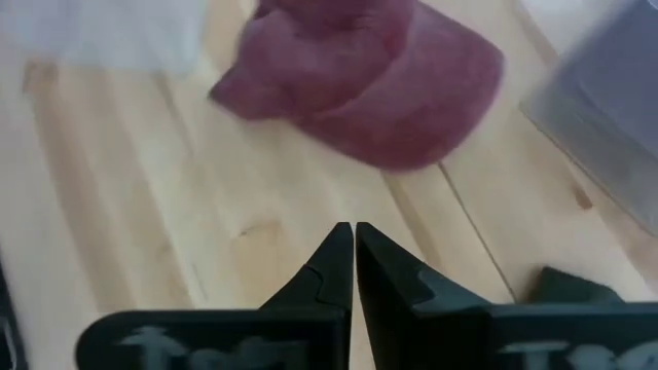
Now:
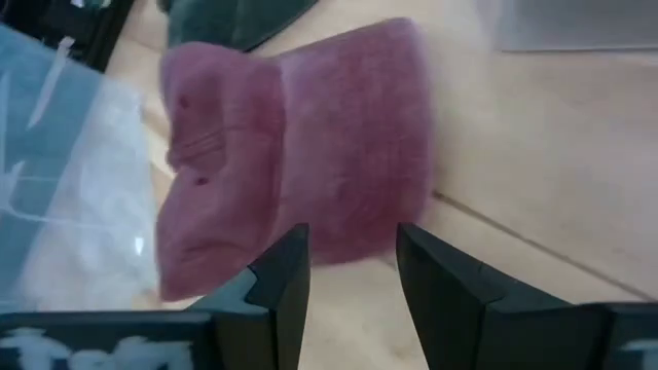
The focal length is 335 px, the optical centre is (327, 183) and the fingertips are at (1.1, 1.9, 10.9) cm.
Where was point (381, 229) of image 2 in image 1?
[401, 157]
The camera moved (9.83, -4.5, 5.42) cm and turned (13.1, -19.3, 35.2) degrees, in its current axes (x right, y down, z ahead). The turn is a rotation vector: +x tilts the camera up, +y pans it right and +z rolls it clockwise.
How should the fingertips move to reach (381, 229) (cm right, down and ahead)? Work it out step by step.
Same point in image 1: (401, 157)
Lens distortion: small
Corrected for the turn = (401, 157) rotated by (-13.1, 19.3, -35.2) degrees = (516, 151)
Disparity in x = 516 - 381 = 135 px
Pixels from centre = 516 - 327 = 189 px
Depth = (focal length * move right - pixels from centre * move ahead) / disparity = (335 * 9.83 - 189 * 5.42) / 135 = (3293.05 - 1024.38) / 135 = 2268.67 / 135 = 16.8 cm
Right of the camera = (x - centre x) * depth / focal length = (381 - 327) * 16.8 / 335 = 2.7 cm
Down from the camera = (y - centre y) * depth / focal length = (229 - 183) * 16.8 / 335 = 2.3 cm
Offset = (right, down, depth) - fingertips = (2.7, 2.3, 16.8) - (1.1, 1.9, 10.9) = (1.6, 0.4, 5.9) cm
Between the fingers? no
